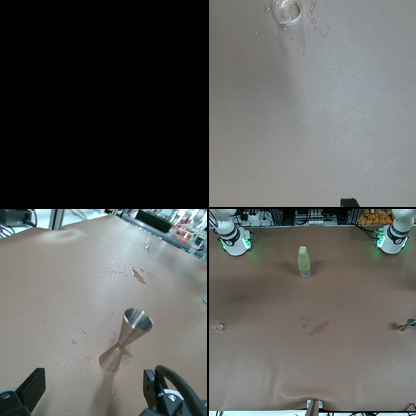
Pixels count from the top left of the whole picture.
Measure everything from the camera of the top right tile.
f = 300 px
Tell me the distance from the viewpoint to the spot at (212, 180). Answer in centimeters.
About 58.8 centimeters.
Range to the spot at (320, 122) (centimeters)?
About 57.3 centimeters.
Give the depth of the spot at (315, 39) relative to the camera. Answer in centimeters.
About 55.0 centimeters.
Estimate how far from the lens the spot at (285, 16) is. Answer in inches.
About 21.4 inches.
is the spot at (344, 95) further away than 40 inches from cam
No.
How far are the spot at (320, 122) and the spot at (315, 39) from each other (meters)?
About 0.153 meters.
